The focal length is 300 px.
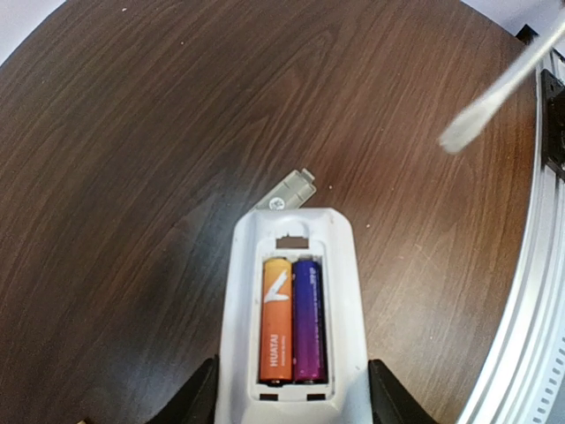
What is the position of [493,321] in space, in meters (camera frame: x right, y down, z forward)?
(0.181, 0.090, 0.212)

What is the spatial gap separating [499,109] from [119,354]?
0.453 m

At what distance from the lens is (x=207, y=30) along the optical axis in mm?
272

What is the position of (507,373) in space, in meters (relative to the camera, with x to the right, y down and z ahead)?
(0.199, 0.140, 0.199)

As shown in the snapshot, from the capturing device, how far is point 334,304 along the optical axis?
9.6cm

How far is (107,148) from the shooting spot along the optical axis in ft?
0.749

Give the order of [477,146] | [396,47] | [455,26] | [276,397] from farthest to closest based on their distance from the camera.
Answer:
[455,26] → [396,47] → [477,146] → [276,397]

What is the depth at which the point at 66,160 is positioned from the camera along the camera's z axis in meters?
0.223

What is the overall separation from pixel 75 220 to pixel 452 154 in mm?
347

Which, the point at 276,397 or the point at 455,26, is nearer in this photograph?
the point at 276,397

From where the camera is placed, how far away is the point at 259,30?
27.6 centimetres

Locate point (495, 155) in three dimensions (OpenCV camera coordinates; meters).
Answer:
(0.216, -0.069, 0.257)

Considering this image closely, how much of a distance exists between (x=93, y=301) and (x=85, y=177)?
0.358 feet

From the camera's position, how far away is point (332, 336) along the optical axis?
0.089 m

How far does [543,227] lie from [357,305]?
28.6 centimetres

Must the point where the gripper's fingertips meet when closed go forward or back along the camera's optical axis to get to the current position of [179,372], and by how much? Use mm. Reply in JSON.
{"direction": "forward", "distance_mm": 94}

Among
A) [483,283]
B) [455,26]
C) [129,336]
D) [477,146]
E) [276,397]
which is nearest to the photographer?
[276,397]

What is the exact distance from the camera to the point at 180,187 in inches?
8.80

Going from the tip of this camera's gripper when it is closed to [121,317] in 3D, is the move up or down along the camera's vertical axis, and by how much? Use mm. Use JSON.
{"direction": "down", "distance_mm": 21}

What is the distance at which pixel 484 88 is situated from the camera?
0.283 m

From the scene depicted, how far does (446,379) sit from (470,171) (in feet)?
0.622

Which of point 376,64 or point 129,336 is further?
point 376,64

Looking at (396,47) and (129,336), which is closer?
(129,336)

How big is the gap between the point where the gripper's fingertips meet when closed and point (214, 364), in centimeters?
2.7

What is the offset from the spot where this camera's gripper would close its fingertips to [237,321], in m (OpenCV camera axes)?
(-0.019, -0.019, 0.001)

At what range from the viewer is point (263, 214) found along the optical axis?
121 millimetres

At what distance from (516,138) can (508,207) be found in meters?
0.098
